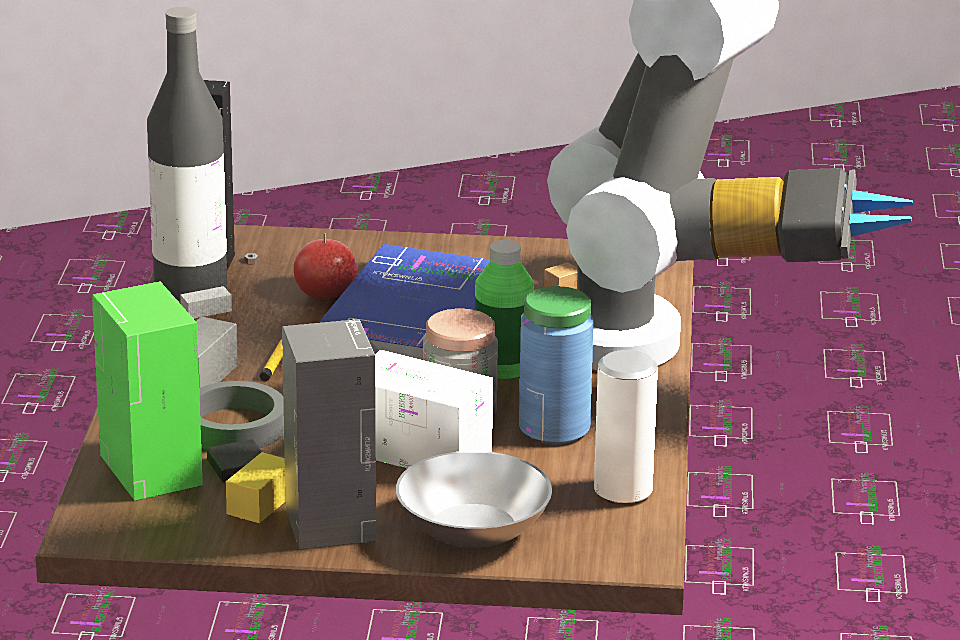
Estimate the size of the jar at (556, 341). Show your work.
Physical size ≈ 14.7 cm
Opposite edges: (553, 443), (558, 286)
Size in pixels = √((558 - 553)² + (443 - 286)²) = 157 px
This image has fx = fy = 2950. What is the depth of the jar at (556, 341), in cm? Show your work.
Distance from the camera = focal length × physical size / size in pixels = 2950 × 14.7 / 157 = 276.2 cm
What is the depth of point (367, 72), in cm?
549.2
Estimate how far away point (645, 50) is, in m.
2.722
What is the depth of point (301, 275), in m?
2.998
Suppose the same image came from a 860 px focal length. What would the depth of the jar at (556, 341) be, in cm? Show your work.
Distance from the camera = focal length × physical size / size in pixels = 860 × 14.7 / 157 = 80.5 cm
